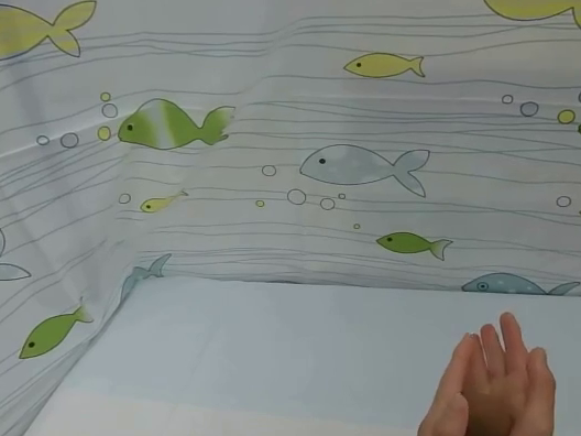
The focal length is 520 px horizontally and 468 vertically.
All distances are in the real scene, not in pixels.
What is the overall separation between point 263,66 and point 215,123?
3.89 inches

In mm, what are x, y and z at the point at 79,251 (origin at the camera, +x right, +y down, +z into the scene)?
(-248, 44, 627)

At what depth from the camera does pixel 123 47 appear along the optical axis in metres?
0.583

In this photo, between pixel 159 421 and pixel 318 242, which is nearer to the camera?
pixel 159 421

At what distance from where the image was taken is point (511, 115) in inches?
23.60

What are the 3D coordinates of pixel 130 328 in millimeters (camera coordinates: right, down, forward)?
(-216, 166, 715)

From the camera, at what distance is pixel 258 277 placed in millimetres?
833

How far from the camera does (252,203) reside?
732 mm

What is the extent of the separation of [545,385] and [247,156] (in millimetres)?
458

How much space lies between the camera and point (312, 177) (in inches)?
27.27

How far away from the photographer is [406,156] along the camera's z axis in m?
0.657

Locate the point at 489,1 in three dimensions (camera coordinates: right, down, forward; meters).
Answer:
(0.211, -0.257, 0.533)

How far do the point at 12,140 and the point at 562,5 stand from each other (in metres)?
0.595

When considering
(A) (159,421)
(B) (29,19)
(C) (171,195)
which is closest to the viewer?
(B) (29,19)

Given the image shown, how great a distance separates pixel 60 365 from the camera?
638 mm

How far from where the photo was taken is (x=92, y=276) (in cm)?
66.3

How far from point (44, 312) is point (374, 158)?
44.3 centimetres

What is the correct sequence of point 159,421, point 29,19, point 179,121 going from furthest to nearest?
point 179,121 > point 159,421 > point 29,19

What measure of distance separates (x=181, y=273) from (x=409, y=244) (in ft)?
1.176

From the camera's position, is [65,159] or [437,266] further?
[437,266]

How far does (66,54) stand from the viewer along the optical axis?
1.807 ft

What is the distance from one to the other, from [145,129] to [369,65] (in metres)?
0.286

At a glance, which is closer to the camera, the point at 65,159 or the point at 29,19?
the point at 29,19
